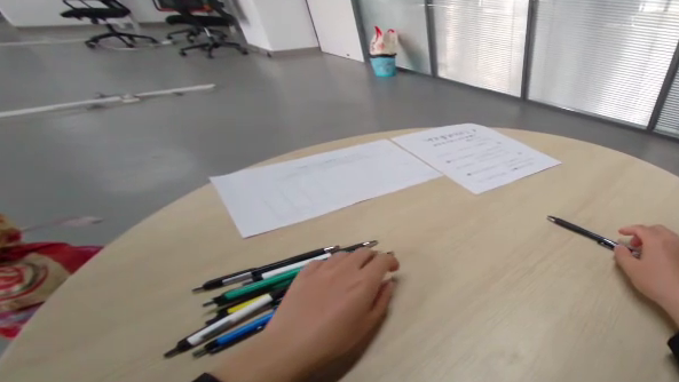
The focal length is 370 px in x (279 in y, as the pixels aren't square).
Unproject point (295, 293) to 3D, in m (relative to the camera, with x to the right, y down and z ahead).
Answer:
(-0.031, 0.120, 0.393)

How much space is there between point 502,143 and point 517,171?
129mm

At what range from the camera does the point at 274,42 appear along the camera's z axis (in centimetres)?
565.4

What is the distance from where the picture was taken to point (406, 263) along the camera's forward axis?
48.4cm

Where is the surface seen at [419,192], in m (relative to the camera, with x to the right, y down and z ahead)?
(0.121, 0.005, 0.613)

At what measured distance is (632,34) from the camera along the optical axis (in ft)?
12.43

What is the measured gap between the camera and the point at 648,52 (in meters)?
3.23

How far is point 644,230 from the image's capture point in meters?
0.34

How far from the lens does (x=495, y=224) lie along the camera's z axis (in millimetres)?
498

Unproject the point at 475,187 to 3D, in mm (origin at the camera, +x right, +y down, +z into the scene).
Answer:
(210, -5, 589)

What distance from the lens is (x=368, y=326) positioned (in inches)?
14.96

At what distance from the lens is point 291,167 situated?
0.73 meters

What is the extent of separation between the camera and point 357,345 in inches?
14.75
